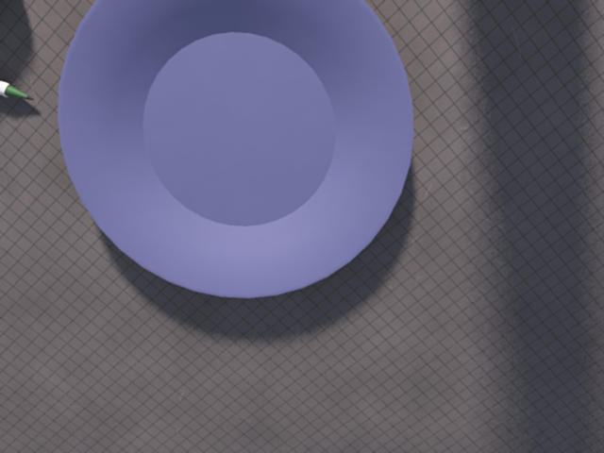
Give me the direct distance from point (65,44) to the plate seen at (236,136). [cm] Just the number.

11.7

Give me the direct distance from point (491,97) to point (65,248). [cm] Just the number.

30.4

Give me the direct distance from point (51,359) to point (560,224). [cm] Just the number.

38.6

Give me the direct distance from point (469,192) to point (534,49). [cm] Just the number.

9.5

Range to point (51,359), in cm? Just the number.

37.9

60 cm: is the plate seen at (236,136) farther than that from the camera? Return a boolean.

false

